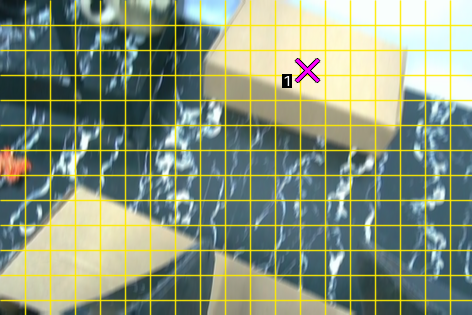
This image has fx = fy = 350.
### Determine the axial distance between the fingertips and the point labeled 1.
I'd say 13.7 in.

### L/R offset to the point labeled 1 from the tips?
Probably 1.1 in right.

